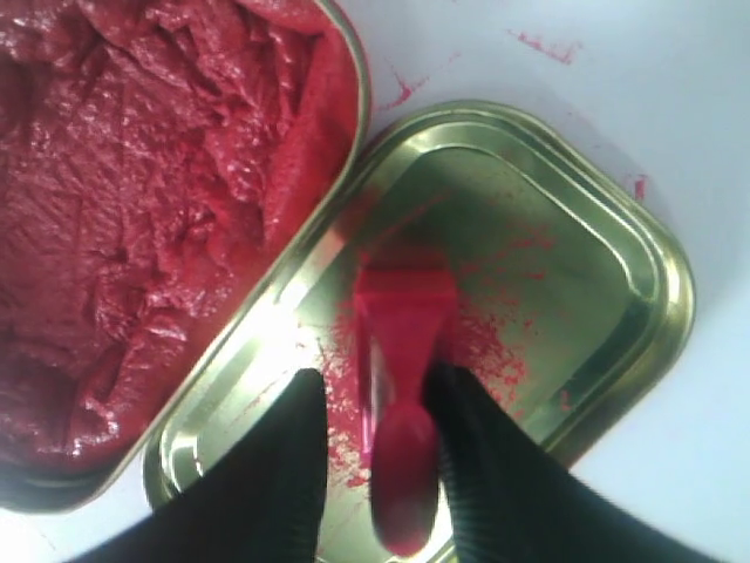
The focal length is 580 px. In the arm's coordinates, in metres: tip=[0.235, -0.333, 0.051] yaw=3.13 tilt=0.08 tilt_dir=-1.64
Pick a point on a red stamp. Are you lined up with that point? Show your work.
Red stamp: at (401, 340)
Where the gripper would land: (381, 409)
Offset right in the image ≈ 0.003 m
Offset up in the image ≈ 0.018 m
Image right, in the arm's axes = (cos(yaw), sin(yaw)) = (cos(3.13), sin(3.13)) = (-1.000, 0.012)
Image up, in the arm's axes = (-sin(yaw), cos(yaw)) = (-0.012, -1.000)
Move = offset right × image right + offset up × image up = 0.003 × (-1.000, 0.012) + 0.018 × (-0.012, -1.000) = (-0.003, -0.018) m
Goal = tip + move = (0.235, -0.333) + (-0.003, -0.018) = (0.232, -0.351) m
Distance to move = √((-0.003)² + (-0.018)²) = 0.018 m
Lined up (within 0.02 m)? 0.018 < 0.02, so yes
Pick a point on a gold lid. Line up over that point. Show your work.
Gold lid: at (586, 270)
Where the gripper would land: (381, 409)
Offset right in the image ≈ 0.048 m
Offset up in the image ≈ 0.024 m
Image right, in the arm's axes = (cos(yaw), sin(yaw)) = (cos(3.13), sin(3.13)) = (-1.000, 0.012)
Image up, in the arm's axes = (-sin(yaw), cos(yaw)) = (-0.012, -1.000)
Move = offset right × image right + offset up × image up = 0.048 × (-1.000, 0.012) + 0.024 × (-0.012, -1.000) = (-0.048, -0.023) m
Goal = tip + move = (0.235, -0.333) + (-0.048, -0.023) = (0.187, -0.356) m
Distance to move = √((-0.048)² + (-0.023)²) = 0.053 m
Already lined up (within 0.02 m)? 0.053 ≥ 0.02, so no
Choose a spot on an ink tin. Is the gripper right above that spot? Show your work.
Ink tin: at (358, 95)
Where the gripper would land: (381, 409)
Offset right in the image ≈ -0.005 m
Offset up in the image ≈ 0.063 m
Image right, in the arm's axes = (cos(yaw), sin(yaw)) = (cos(3.13), sin(3.13)) = (-1.000, 0.012)
Image up, in the arm's axes = (-sin(yaw), cos(yaw)) = (-0.012, -1.000)
Move = offset right × image right + offset up × image up = -0.005 × (-1.000, 0.012) + 0.063 × (-0.012, -1.000) = (0.004, -0.063) m
Goal = tip + move = (0.235, -0.333) + (0.004, -0.063) = (0.239, -0.396) m
Distance to move = √(0.004² + (-0.063)²) = 0.063 m
Lined up (within 0.02 m)? 0.063 ≥ 0.02, so no
